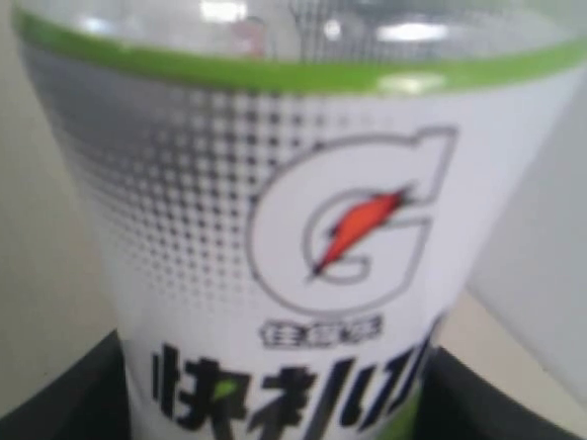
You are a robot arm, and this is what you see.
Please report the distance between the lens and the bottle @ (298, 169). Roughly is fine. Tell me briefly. Maybe 2in.
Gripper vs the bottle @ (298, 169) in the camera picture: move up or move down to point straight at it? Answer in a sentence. I'd say up.
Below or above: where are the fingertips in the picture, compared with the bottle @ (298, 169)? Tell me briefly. In the picture, the fingertips are below the bottle @ (298, 169).
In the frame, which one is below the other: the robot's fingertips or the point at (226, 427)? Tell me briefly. The point at (226, 427) appears below the robot's fingertips in the frame.
